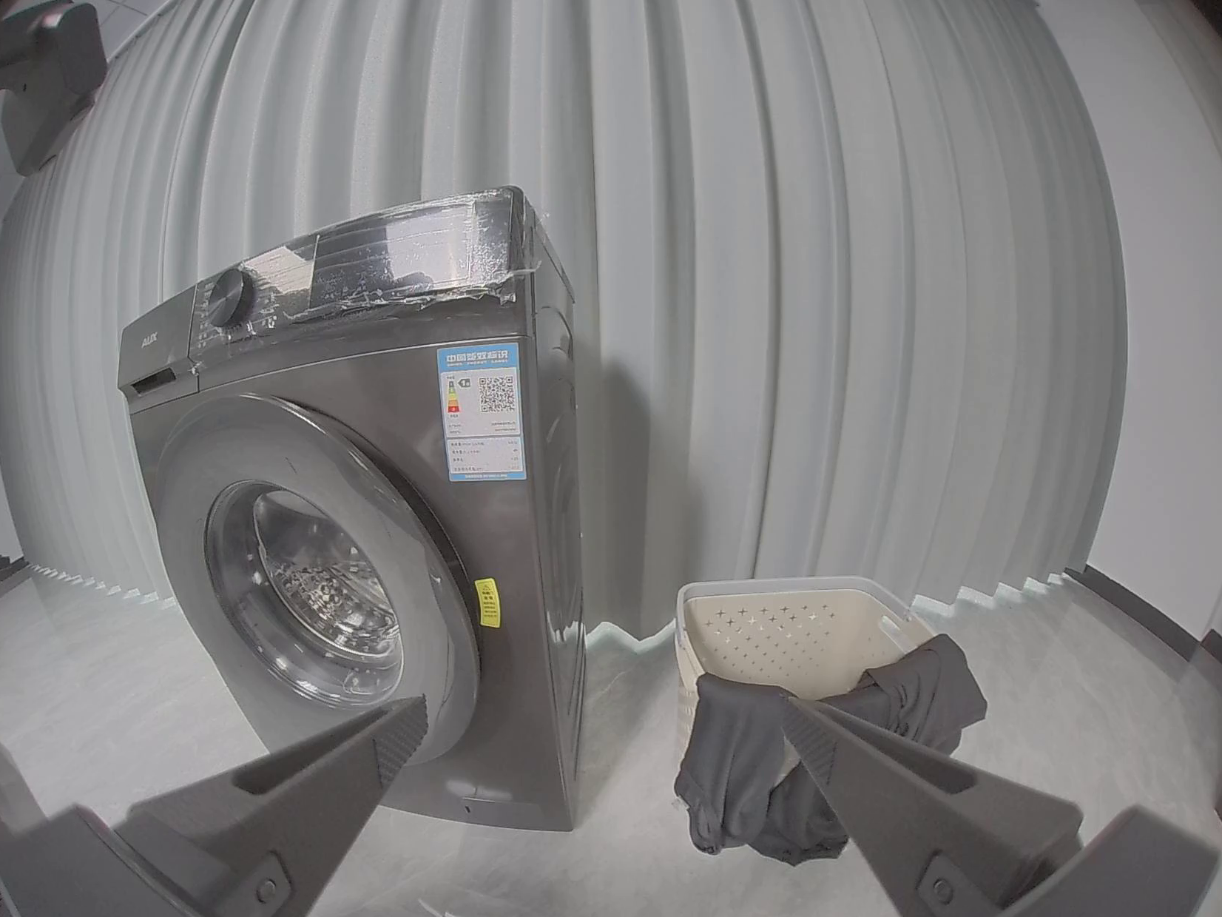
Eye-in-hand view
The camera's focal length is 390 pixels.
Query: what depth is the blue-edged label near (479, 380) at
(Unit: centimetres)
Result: 28 cm
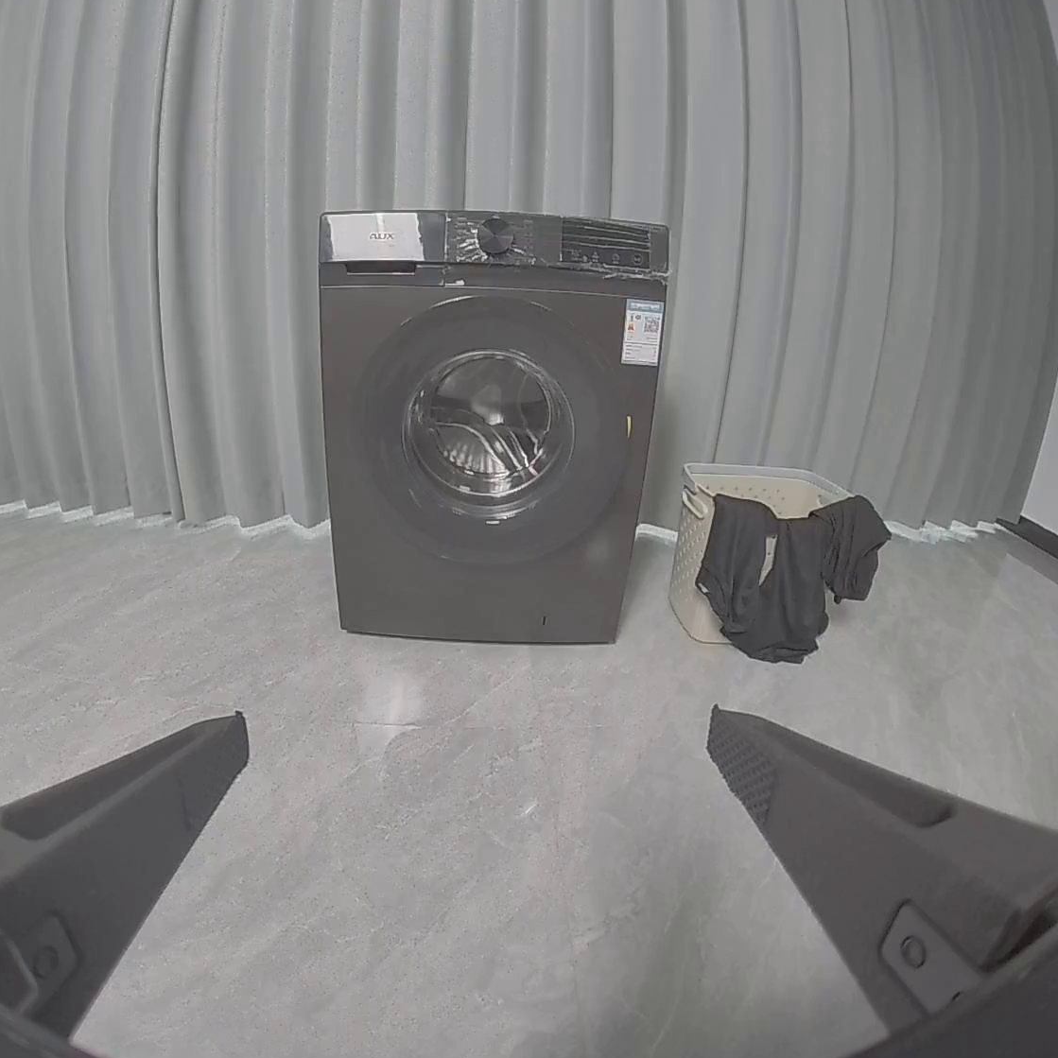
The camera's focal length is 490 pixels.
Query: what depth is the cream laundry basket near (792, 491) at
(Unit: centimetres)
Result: 111 cm
